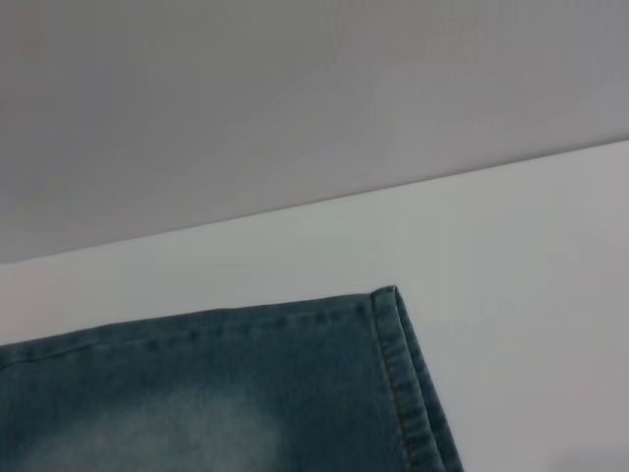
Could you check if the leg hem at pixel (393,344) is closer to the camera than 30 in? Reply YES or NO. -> YES
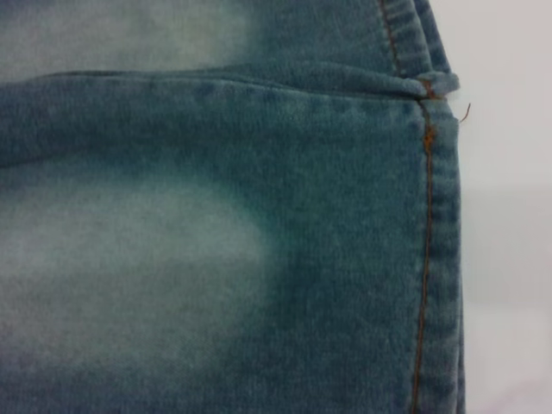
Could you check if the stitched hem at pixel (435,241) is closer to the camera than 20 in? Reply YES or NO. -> YES
